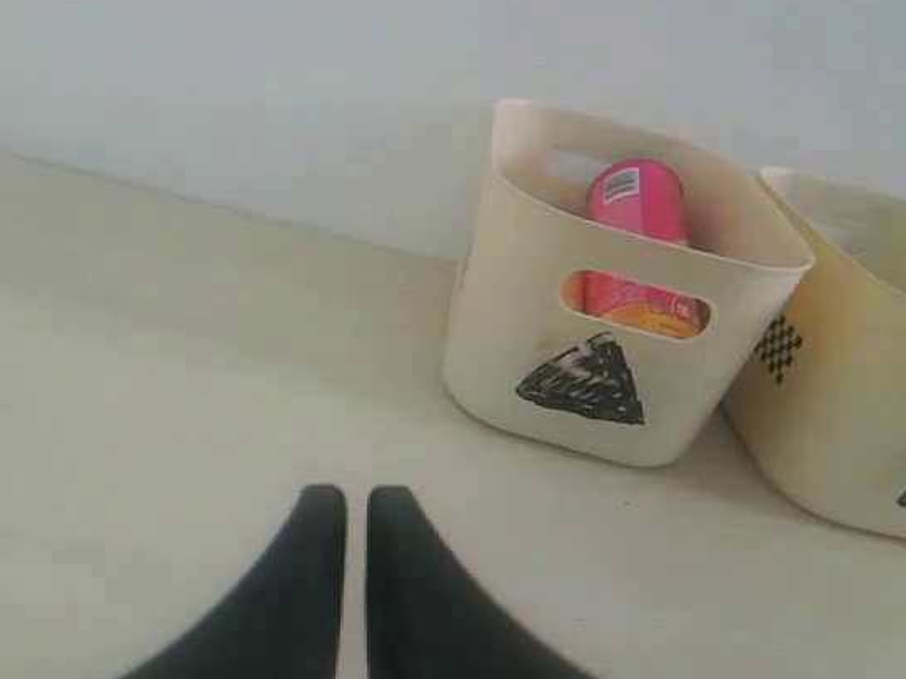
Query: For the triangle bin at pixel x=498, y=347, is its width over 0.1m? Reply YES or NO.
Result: YES
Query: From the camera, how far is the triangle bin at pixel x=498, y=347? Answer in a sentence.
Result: I'd say 0.462m.
